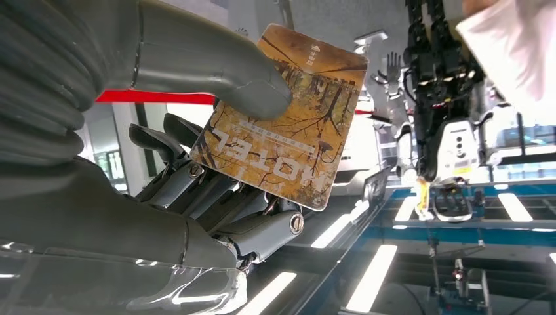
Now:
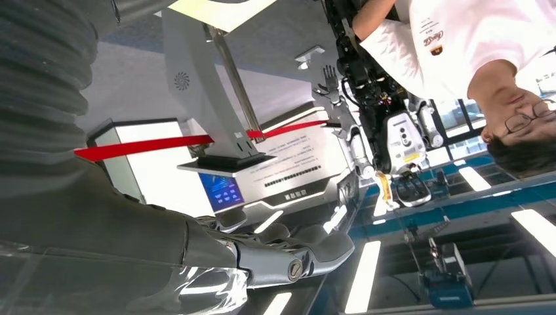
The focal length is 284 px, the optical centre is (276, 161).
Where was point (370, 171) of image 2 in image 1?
[412, 175]
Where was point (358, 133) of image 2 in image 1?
[409, 132]
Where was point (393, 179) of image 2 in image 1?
[433, 188]
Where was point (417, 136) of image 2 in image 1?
[474, 149]
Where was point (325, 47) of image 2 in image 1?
[389, 34]
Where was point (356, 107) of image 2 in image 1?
[413, 104]
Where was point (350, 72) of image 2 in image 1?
[417, 64]
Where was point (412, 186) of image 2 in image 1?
[453, 200]
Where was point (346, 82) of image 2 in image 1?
[409, 74]
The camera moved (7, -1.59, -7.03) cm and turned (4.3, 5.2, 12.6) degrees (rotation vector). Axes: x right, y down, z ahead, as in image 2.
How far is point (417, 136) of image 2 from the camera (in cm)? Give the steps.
Match in image 1: (474, 149)
Lens distortion: small
Corrected for the turn = (474, 149) rotated by (-4.3, -5.2, -12.6) degrees = (433, 133)
Shift in x = 433 - 417 = 16 px
Pixels from centre = 433 - 276 = 157 px
Depth = (focal length * move right - pixels from centre * move ahead) / shift = (284 * 7 - 157 * (-7.03)) / 16 = (1988 - (-1103.71)) / 16 = 3091.71 / 16 = 193.2 cm
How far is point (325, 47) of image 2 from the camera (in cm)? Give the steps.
Match in image 1: (389, 34)
Lens distortion: small
Corrected for the turn = (389, 34) rotated by (-4.3, -5.2, -12.6) degrees = (331, 44)
Shift in x = 331 - 325 = 6 px, too small to triangulate
Estimated depth: about 352.7 cm
